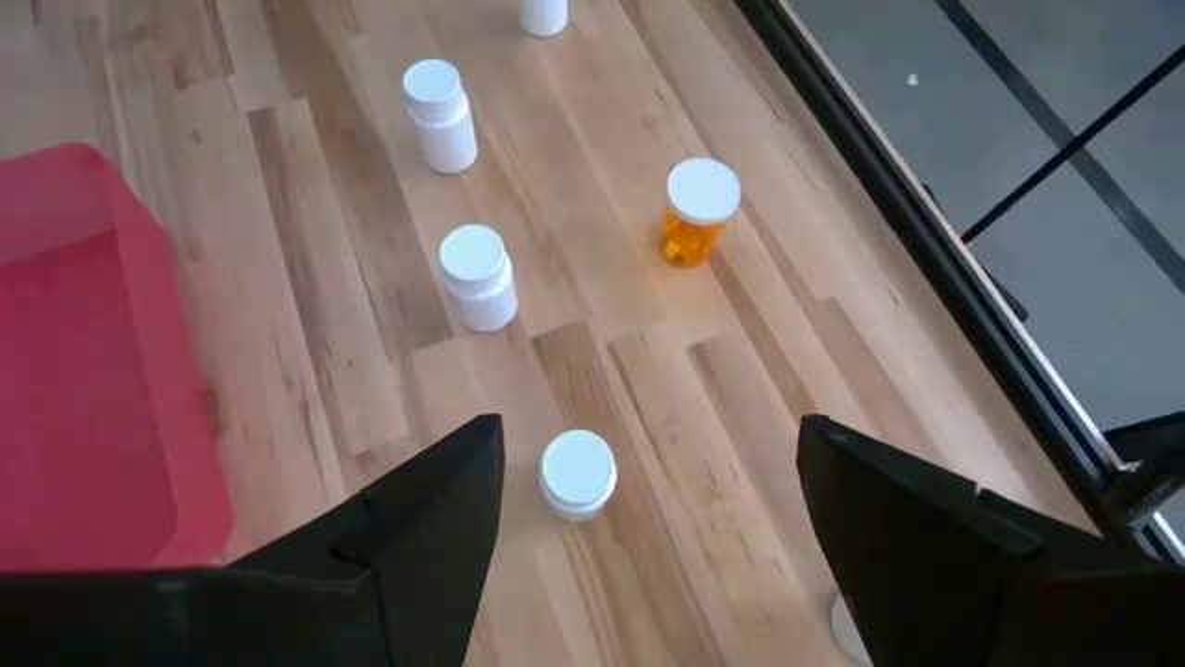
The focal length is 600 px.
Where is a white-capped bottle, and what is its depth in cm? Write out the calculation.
Location: (474, 260)
Edge pixels: (446, 289), (511, 267)
Size in pixels = √((511 − 446)² + (289 − 267)²) = 69 px
Physical size ≈ 3.8 cm
Distance = focal length × physical size ÷ size in pixels = 600 × 3.8 ÷ 69 = 33.0 cm
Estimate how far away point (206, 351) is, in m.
0.373
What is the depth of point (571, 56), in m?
0.483
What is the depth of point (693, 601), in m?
0.335
